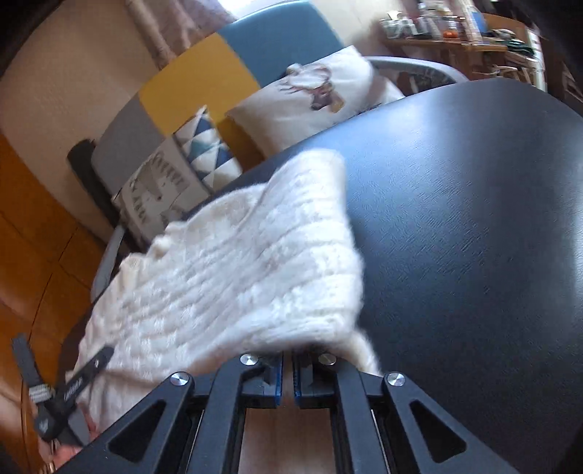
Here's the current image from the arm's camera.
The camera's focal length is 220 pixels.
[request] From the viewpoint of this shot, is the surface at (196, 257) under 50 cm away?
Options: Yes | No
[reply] Yes
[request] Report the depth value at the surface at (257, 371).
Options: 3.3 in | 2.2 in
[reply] 3.3 in
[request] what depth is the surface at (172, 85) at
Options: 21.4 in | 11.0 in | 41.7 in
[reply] 21.4 in
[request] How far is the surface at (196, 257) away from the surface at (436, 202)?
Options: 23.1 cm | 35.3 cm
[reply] 23.1 cm
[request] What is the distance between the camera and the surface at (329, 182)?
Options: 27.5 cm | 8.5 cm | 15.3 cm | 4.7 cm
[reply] 15.3 cm
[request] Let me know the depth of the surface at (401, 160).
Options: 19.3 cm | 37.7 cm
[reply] 19.3 cm
